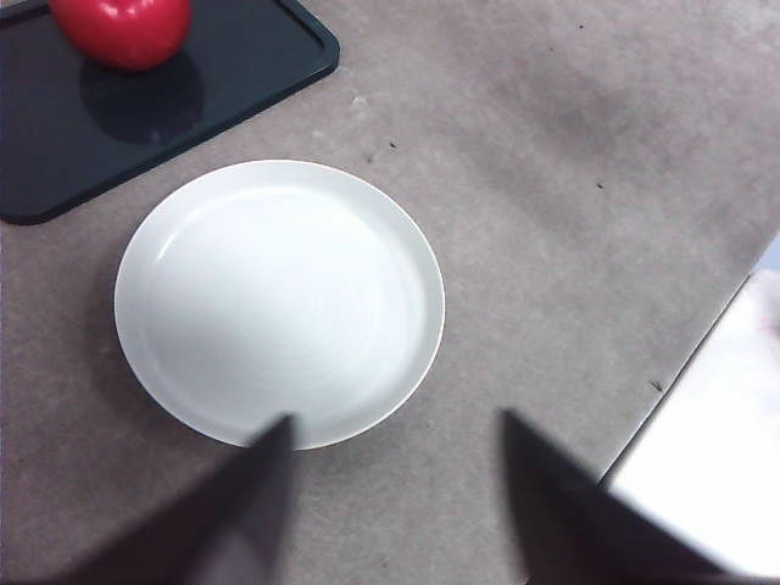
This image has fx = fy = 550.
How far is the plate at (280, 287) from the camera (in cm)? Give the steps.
Physical size ≈ 18.6 cm
Edge pixels: (115, 304), (444, 304)
Apparent size = 444 - 115 = 329 px
Distance from the camera = focal length * physical size / apparent size = 550 * 18.6 / 329 = 31.1 cm
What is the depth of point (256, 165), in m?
0.357
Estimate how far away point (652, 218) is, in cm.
43.5
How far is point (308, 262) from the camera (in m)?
0.351
